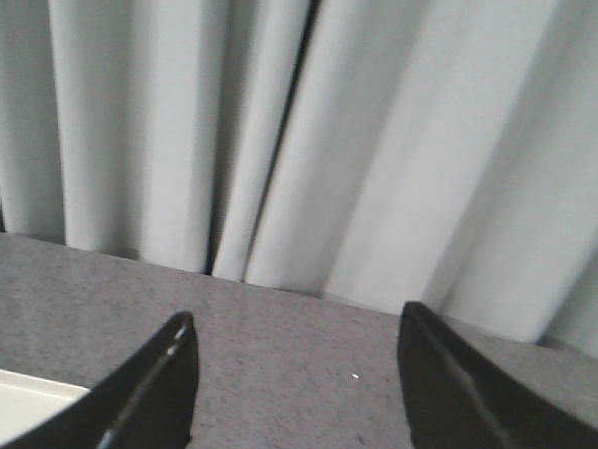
Now find how far the curtain located at column 278, row 118 is from point column 107, row 134.
Options: 21.0 centimetres | 29.7 centimetres

21.0 centimetres

Now find how far point column 61, row 261 is from point column 381, row 309.
Options: 21.3 centimetres | 84.1 centimetres | 42.3 centimetres

42.3 centimetres

Now find how far point column 504, row 415 is from point column 39, row 325.
Options: 58.3 centimetres | 115.2 centimetres | 29.5 centimetres

58.3 centimetres

Now find how far point column 332, row 124 is from point column 370, row 221.
Options: 15.0 centimetres | 7.5 centimetres

15.0 centimetres

Please report the distance between the lens and the curtain located at column 278, row 118.
Options: 54.0 centimetres | 37.8 centimetres

54.0 centimetres

